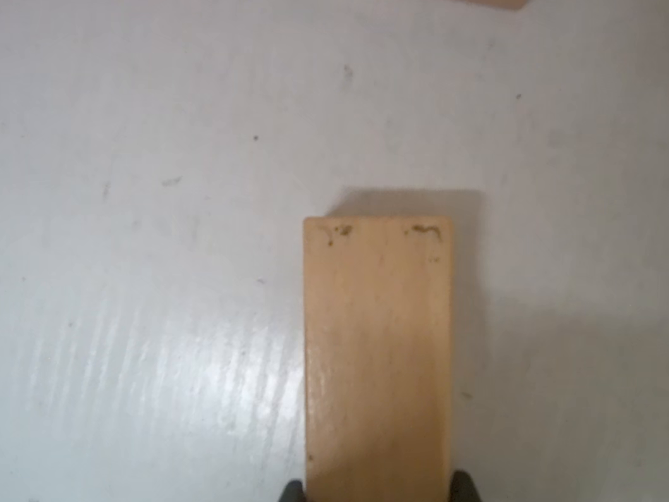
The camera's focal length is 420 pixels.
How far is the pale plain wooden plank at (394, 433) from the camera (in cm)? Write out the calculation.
True size ≈ 2.8 cm
Opposite edges: (306, 433), (449, 433)
Size in the image = 449 - 306 = 143 px
Depth = focal length * true size / size in the image = 420 * 2.8 / 143 = 8.2 cm
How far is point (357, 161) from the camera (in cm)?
9.7
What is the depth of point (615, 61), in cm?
8.9
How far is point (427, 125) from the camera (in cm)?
9.5
